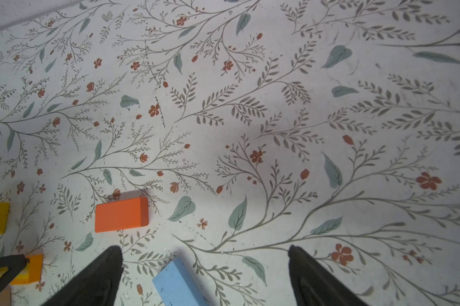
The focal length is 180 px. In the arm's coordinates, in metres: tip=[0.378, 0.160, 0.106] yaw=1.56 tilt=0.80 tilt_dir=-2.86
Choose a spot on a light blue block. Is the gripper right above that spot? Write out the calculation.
Light blue block: at (181, 293)
Where the gripper would land: (230, 236)
Gap right in the picture ≈ -0.046 m
Gap up in the picture ≈ -0.045 m
Picture right, in the arm's axes = (cos(yaw), sin(yaw)) = (cos(1.56), sin(1.56)) = (0.011, 1.000)
Picture up, in the arm's axes = (-sin(yaw), cos(yaw)) = (-1.000, 0.011)
Move = gap right × picture right + gap up × picture up = -0.046 × (0.011, 1.000) + (-0.045) × (-1.000, 0.011) = (0.044, -0.046) m
Goal = tip + move = (0.378, 0.160) + (0.044, -0.046) = (0.422, 0.114) m
Length of the move = √(0.044² + (-0.046)²) = 0.064 m
Lined up (within 0.02 m)? 0.064 ≥ 0.02, so no
